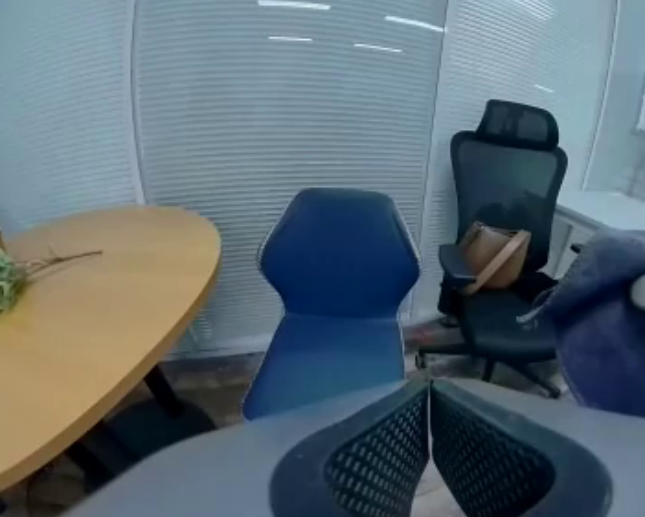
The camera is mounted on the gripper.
1. How far apart are the spot at x=511, y=186 and the spot at x=256, y=343 in real space, point to point? Reply in plain English.
The 3D distance between the spot at x=511, y=186 and the spot at x=256, y=343 comes to 1288 millimetres.
2. Estimate the true distance between the spot at x=482, y=83 and the spot at x=304, y=210. Reply in plain English.
The spot at x=482, y=83 and the spot at x=304, y=210 sit about 856 millimetres from each other.
3. Please report the distance between the lens and the spot at x=304, y=210. Reply in plain English.
The depth of the spot at x=304, y=210 is 775 millimetres.
4. For the log: distance between the spot at x=252, y=322 and the spot at x=555, y=50? Reply in plain English.
The Euclidean distance from the spot at x=252, y=322 to the spot at x=555, y=50 measures 1857 millimetres.
5. which is nearer, the spot at x=511, y=186 or the spot at x=644, y=389
Reply in plain English.
Comparing how far the spot at x=511, y=186 and the spot at x=644, y=389 are from the camera, the nearer is the spot at x=644, y=389.
6. What's the depth to the spot at x=256, y=343? Reply in plain English.
The spot at x=256, y=343 is at a depth of 1302 millimetres.
7. Who's farther from the camera here, the spot at x=482, y=83 or the spot at x=252, y=322? Reply in plain English.
Between the spot at x=482, y=83 and the spot at x=252, y=322, the more distant from the lens is the spot at x=252, y=322.
